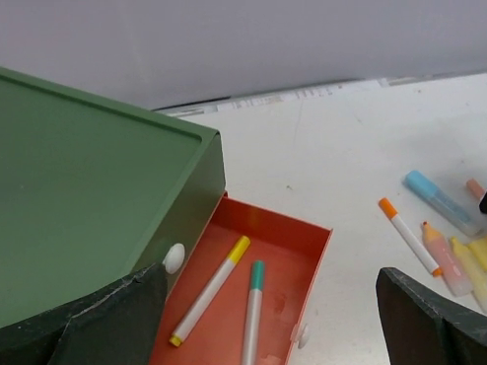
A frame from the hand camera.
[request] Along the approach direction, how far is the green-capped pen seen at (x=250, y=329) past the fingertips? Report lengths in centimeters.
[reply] 6.8 centimeters
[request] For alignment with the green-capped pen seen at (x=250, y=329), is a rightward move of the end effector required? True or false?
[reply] False
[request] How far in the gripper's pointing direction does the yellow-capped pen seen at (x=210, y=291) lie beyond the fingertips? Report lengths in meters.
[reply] 0.101 meters
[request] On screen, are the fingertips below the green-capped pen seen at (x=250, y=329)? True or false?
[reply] False
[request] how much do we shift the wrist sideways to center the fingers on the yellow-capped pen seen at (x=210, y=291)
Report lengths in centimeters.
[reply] Left 6.2 centimeters
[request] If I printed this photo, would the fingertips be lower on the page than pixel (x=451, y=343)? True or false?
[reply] False
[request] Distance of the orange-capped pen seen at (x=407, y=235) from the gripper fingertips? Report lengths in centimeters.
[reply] 38.0 centimeters
